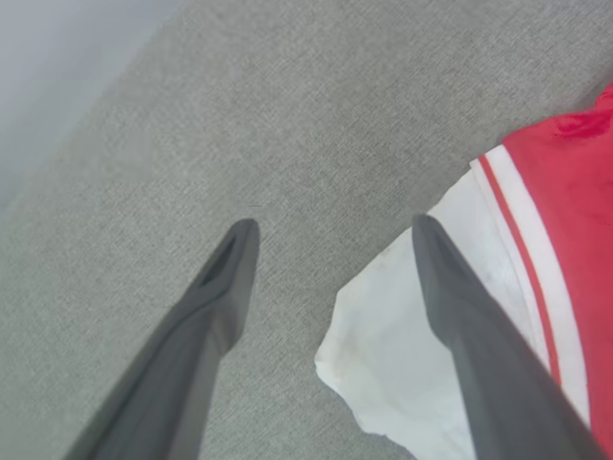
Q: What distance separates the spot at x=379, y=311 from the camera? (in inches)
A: Looks like 7.8 in.
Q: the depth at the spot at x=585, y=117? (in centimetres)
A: Close to 15.8 cm.
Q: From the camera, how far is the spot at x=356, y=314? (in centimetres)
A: Depth: 20.1 cm.
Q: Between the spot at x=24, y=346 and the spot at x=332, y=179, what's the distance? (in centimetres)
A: My estimate is 23.9 cm.
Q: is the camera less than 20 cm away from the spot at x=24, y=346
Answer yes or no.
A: no
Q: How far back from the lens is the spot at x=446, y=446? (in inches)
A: 7.4 in, roughly.
